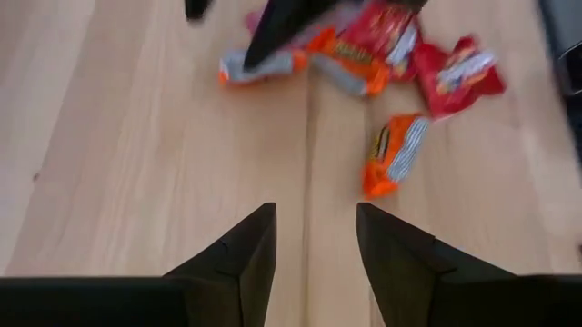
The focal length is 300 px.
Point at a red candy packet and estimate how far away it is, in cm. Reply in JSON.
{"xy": [459, 77], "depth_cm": 24.2}
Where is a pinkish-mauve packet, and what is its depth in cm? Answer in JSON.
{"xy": [342, 14], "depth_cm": 26.8}
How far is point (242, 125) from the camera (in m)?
0.23
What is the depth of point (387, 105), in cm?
24.7
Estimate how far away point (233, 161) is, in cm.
21.9
